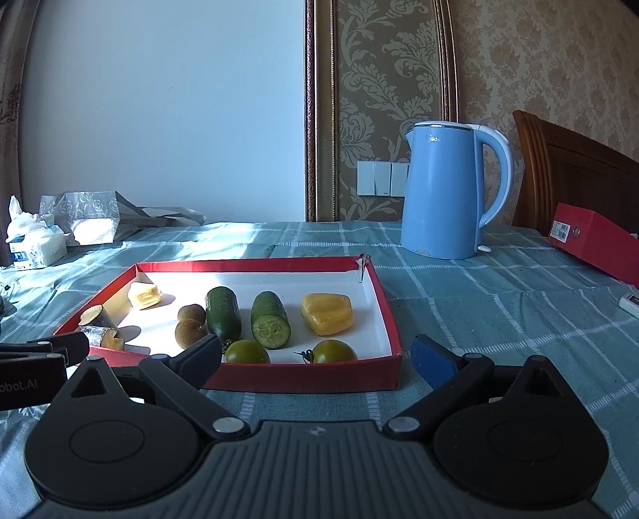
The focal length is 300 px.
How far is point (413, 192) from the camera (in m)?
0.49
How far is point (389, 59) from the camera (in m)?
0.62
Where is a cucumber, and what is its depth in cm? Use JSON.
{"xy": [269, 321], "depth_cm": 24.9}
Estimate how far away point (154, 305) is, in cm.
31.8
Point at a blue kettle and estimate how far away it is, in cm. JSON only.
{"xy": [444, 216], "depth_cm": 45.6}
